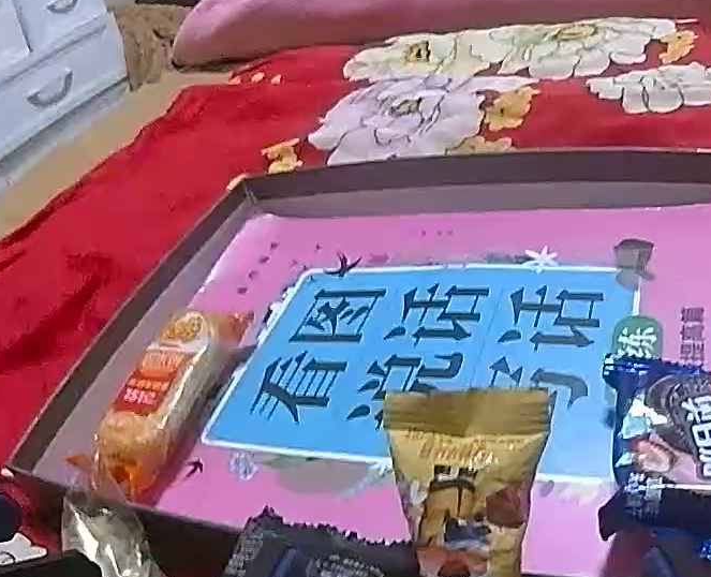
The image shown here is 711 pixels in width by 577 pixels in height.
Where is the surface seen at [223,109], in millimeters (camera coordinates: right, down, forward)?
(-131, -173, 616)

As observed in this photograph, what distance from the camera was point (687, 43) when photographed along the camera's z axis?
44.4cm

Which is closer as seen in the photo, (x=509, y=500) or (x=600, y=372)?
(x=509, y=500)

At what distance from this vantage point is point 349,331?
0.968ft

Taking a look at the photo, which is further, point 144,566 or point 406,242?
point 406,242

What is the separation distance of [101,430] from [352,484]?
0.359 feet

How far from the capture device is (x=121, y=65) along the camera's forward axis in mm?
1691

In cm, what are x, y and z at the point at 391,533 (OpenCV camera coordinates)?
(1.0, 7.9, 20.2)

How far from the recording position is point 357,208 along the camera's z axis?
0.374 meters

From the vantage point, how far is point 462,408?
143mm

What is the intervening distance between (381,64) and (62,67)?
1284 mm

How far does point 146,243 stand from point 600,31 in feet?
1.338

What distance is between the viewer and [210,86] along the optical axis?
65.4 centimetres

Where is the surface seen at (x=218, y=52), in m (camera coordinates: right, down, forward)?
(-0.203, -0.337, 0.885)

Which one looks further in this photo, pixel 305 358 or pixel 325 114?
pixel 325 114

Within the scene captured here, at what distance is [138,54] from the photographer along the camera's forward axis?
5.600 feet

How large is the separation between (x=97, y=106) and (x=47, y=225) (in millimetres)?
1265

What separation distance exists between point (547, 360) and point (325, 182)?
191 millimetres

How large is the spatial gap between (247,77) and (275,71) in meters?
0.041

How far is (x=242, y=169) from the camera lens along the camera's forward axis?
0.484 m

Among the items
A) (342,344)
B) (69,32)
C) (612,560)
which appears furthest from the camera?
(69,32)

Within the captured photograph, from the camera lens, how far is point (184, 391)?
0.268 metres

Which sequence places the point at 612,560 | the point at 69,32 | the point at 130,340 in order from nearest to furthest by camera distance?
the point at 612,560 < the point at 130,340 < the point at 69,32
